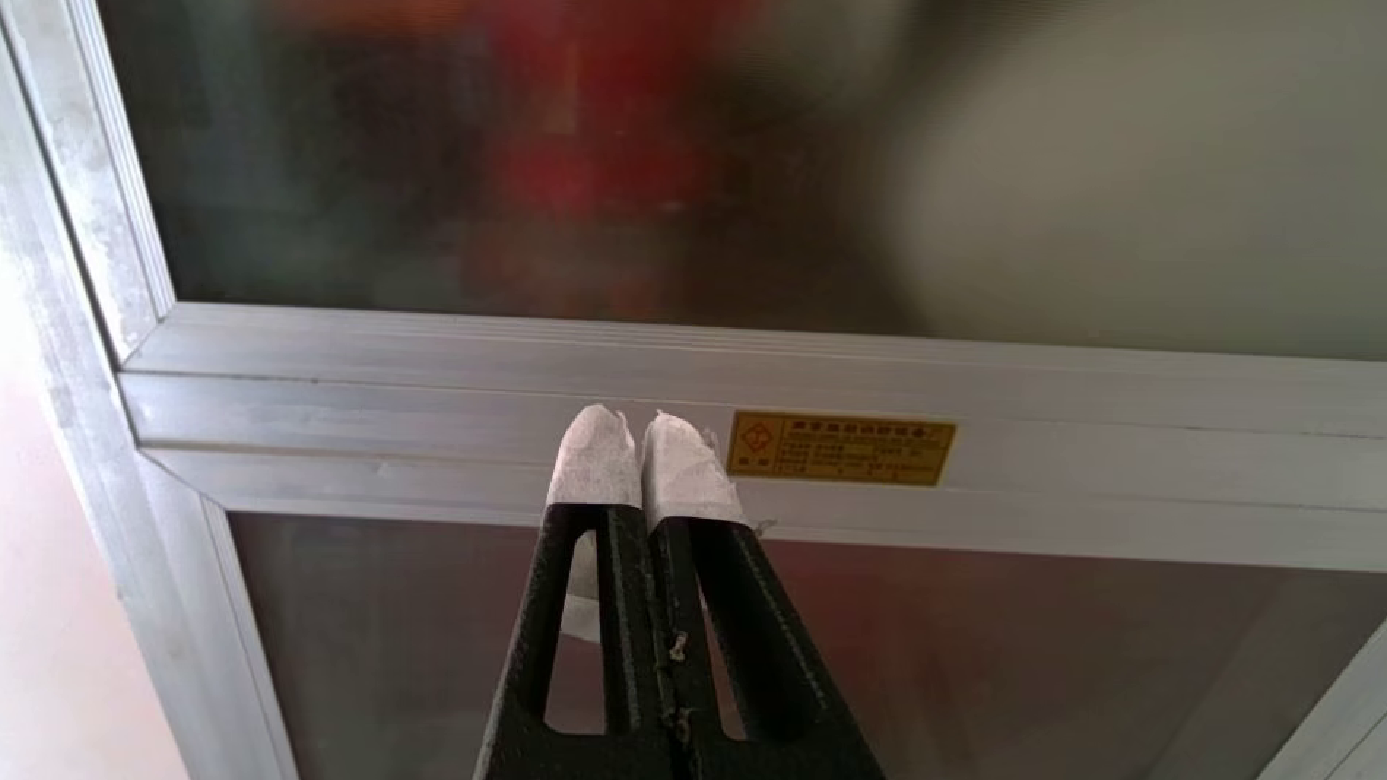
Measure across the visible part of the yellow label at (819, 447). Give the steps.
Real size ≈ 9.4 cm
Endpoints: (726, 442), (949, 455)
Size in the image = √((949 - 726)² + (455 - 442)²) = 223 px
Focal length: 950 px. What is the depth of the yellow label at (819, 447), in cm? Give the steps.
Depth = focal length · real size / size in the image = 950 · 9.4 / 223 = 40.0 cm
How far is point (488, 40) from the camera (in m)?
0.315
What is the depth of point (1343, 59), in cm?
29.8
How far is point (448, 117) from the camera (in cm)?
33.2
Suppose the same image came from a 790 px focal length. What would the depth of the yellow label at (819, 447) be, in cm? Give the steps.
Depth = focal length · real size / size in the image = 790 · 9.4 / 223 = 33.3 cm
